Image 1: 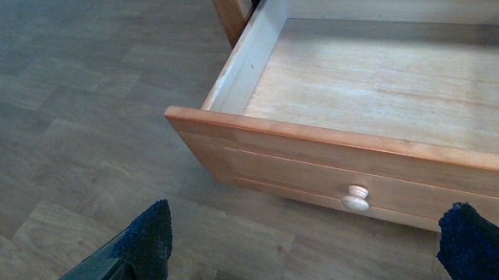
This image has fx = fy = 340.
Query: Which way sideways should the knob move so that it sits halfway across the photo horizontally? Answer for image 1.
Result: left
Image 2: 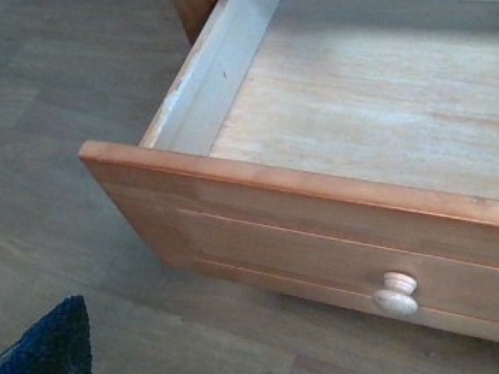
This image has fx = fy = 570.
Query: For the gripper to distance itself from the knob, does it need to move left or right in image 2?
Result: left
